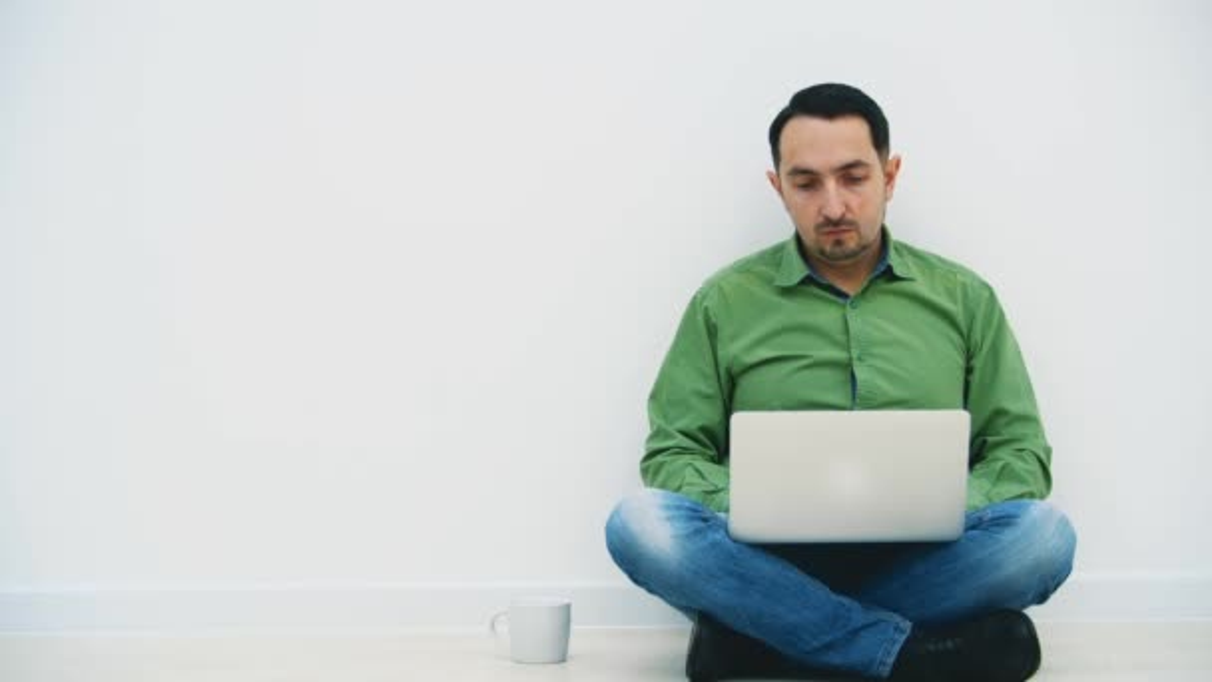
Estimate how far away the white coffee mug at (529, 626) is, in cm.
264.6
